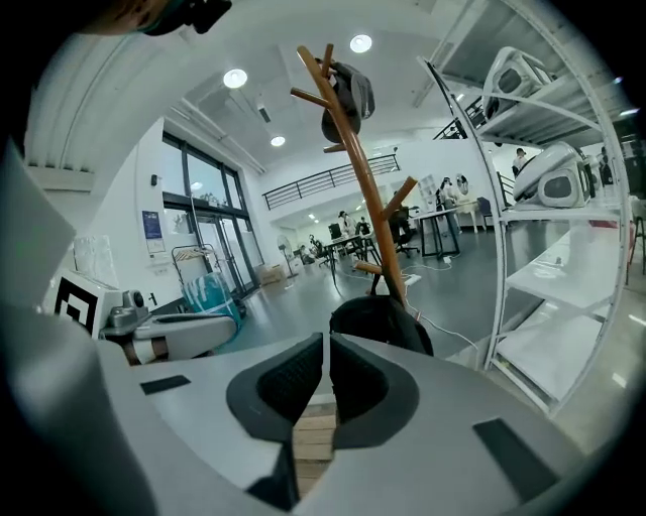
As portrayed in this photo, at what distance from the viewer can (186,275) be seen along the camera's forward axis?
2.08 metres

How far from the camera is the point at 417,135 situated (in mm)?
4394

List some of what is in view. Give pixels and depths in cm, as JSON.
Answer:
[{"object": "backpack", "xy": [382, 321], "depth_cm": 29.2}]

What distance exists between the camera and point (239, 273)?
3.82 metres

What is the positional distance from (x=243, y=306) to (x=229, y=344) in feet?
3.07

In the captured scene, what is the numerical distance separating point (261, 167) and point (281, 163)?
2.589 ft

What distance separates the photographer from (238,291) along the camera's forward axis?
353.3cm

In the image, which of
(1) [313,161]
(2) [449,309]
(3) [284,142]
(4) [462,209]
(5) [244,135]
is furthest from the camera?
(1) [313,161]

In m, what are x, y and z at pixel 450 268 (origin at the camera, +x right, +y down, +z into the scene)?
(1.689, 0.137, 1.735)

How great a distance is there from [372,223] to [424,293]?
1.56 metres

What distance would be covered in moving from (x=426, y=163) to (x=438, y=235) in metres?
3.27

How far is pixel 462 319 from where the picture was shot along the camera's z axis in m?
0.87

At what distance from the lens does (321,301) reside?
223.7 cm

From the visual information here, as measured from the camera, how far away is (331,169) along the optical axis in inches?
209.06

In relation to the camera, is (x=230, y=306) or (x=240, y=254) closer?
(x=230, y=306)

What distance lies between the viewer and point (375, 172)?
209.19 inches

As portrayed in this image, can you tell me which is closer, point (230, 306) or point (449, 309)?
point (449, 309)

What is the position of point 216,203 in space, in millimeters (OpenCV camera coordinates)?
(-3061, -1545, 3535)
